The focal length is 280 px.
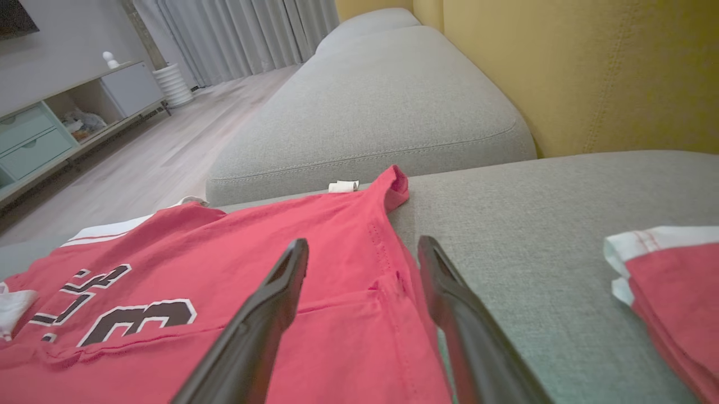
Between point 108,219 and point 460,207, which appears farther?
point 108,219

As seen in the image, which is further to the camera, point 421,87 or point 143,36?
point 143,36

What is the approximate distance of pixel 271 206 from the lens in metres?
0.253

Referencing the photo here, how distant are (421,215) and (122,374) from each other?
20.8 cm

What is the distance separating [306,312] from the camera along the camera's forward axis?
152 millimetres

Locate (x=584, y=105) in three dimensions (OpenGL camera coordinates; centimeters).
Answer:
(27.3, 14.5, -32.8)

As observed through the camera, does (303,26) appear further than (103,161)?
Yes

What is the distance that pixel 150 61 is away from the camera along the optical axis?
2614 mm

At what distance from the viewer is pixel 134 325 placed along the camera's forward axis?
16.9 cm

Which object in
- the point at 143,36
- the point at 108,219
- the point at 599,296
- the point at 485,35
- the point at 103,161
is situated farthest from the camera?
the point at 143,36

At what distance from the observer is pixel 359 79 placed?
0.582 metres

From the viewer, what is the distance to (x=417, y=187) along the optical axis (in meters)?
0.254

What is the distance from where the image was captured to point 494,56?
1.851 ft

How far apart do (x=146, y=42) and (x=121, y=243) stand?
3.381m

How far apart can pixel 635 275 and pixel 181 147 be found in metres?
2.086

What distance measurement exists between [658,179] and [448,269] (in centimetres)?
23.8

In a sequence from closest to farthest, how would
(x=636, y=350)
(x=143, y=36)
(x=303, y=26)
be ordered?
1. (x=636, y=350)
2. (x=143, y=36)
3. (x=303, y=26)

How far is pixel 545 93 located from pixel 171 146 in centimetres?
209.9

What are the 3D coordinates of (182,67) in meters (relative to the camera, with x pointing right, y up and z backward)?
(-2.035, 1.805, -3.094)

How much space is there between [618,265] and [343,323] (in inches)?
5.28

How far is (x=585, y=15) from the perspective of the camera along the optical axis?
0.948ft

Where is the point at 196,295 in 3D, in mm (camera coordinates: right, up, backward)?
(-109, -48, -183)

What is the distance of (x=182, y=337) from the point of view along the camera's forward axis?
155mm
